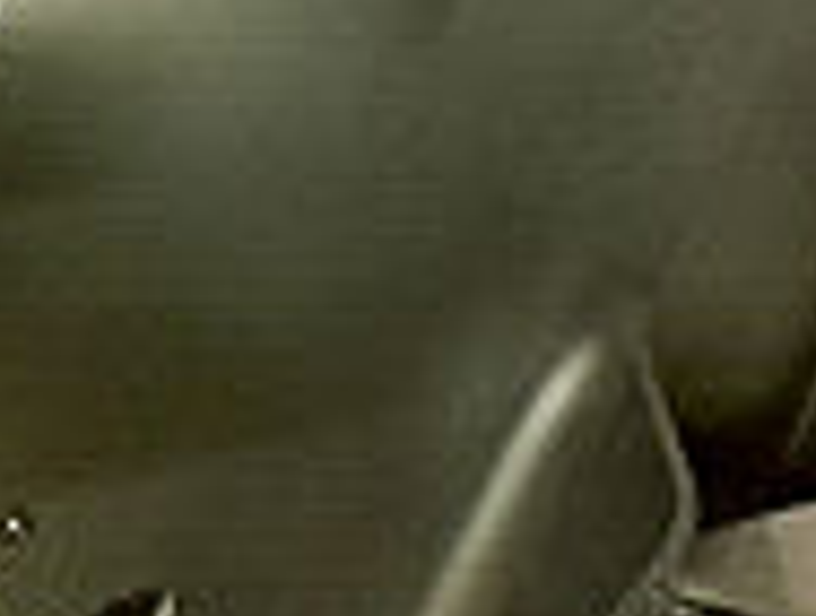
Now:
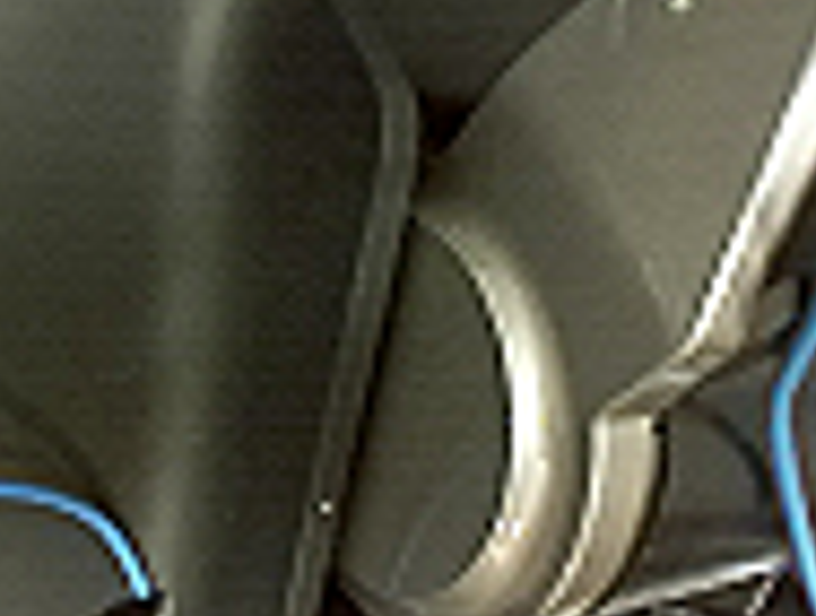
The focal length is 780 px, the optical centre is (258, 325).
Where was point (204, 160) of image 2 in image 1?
[530, 489]
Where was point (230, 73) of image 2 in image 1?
[573, 435]
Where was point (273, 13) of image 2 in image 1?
[622, 405]
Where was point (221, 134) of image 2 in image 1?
[550, 475]
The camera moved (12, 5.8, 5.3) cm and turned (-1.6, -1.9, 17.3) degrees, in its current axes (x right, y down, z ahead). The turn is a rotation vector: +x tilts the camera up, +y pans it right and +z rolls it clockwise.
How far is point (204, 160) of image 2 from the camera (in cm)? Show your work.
In image 1: (530, 489)
Lens distortion: small
With the camera's turn undone = (530, 489) rotated by (1.6, 1.9, -17.3) degrees = (592, 376)
Disparity in x = 592 − 204 = 388 px
Pixels from centre = 592 − 258 = 334 px
Depth = (focal length × move right − pixels from centre × move ahead) / disparity = (780 × 12 − 334 × 5.3) / 388 = (9360 − 1770.2) / 388 = 7589.8 / 388 = 19.6 cm
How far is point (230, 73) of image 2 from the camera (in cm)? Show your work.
In image 1: (573, 435)
Lens distortion: small
With the camera's turn undone = (573, 435) rotated by (1.6, 1.9, -17.3) degrees = (618, 311)
Disparity in x = 618 − 230 = 388 px
Pixels from centre = 618 − 258 = 360 px
Depth = (focal length × move right − pixels from centre × move ahead) / disparity = (780 × 12 − 360 × 5.3) / 388 = (9360 − 1908) / 388 = 7452 / 388 = 19.2 cm
